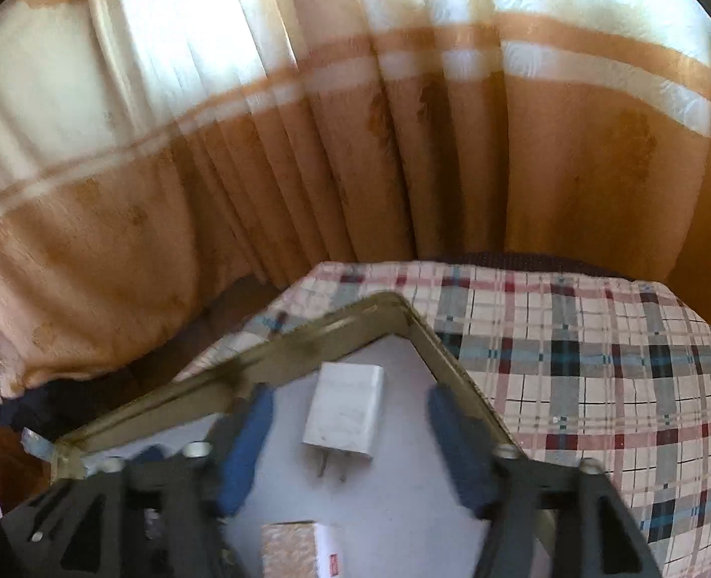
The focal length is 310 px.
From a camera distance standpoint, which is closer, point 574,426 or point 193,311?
point 574,426

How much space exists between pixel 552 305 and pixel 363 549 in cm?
19.1

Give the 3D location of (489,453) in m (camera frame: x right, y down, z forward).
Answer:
(0.038, 0.045, 0.072)

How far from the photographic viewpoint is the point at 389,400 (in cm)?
16.7

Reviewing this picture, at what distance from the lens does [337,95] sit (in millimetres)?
338

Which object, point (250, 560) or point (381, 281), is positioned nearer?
point (250, 560)

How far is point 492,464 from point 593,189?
339 millimetres

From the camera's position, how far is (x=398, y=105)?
338 mm

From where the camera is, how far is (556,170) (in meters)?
0.257

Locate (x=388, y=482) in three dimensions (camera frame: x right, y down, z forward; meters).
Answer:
(0.018, 0.098, 0.135)

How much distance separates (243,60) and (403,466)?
636mm

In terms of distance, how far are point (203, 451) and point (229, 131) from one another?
0.721 metres

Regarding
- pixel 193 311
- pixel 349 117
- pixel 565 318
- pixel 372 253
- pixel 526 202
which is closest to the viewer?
pixel 565 318

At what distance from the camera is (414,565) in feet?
0.330

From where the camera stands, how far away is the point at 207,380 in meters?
0.162

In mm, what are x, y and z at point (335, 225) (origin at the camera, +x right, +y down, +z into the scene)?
(-38, -124, 598)

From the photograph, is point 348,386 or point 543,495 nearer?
point 543,495

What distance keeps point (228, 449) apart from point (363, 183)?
410 millimetres

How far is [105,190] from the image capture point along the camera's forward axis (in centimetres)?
65.9

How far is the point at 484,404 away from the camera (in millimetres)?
112

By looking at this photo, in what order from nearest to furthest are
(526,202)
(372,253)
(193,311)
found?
(526,202) → (372,253) → (193,311)

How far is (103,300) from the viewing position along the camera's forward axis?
2.307 ft

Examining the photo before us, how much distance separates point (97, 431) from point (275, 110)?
0.546m
